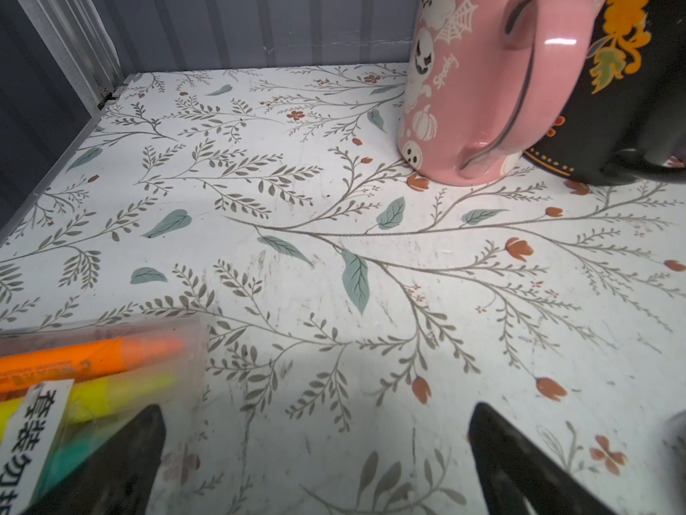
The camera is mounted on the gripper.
Is the highlighter pack beyond where the jaws end up after a 0.05 m advance along their pointing direction? Answer: no
How far forward, along the gripper's axis, is the pink mug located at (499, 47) from the tips of the jaws, in metres? Number only. Answer: 0.11
Tell me how to nudge the arm so it's aiming right at the highlighter pack. [metres] Number only. Use signs: + is right and down. Answer: (-0.11, 0.03)
Determine whether the pink mug is positioned to the right of the gripper in the frame. Answer: yes
